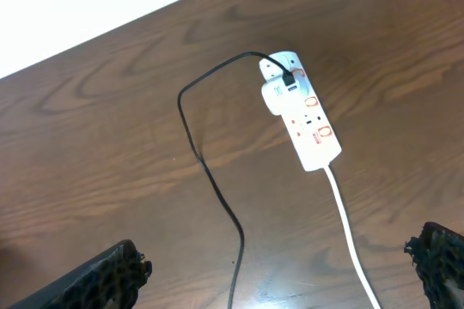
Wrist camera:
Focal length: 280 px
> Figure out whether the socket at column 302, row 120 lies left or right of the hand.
Looks like right.
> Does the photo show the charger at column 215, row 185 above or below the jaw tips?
In the photo, the charger at column 215, row 185 is above the jaw tips.
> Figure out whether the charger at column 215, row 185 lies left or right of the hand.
Looks like left.
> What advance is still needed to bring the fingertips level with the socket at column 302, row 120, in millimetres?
Roughly 351 millimetres ahead of the tips.
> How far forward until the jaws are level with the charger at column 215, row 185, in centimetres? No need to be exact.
Looks like 33 centimetres.
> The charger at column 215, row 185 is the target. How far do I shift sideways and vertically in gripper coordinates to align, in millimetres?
Shift 92 millimetres to the left and 172 millimetres down.
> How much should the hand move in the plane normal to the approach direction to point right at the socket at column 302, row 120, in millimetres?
The alignment correction needed for the socket at column 302, row 120 in the tool frame is 51 millimetres to the right and 65 millimetres down.
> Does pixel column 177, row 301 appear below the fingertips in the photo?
Yes.
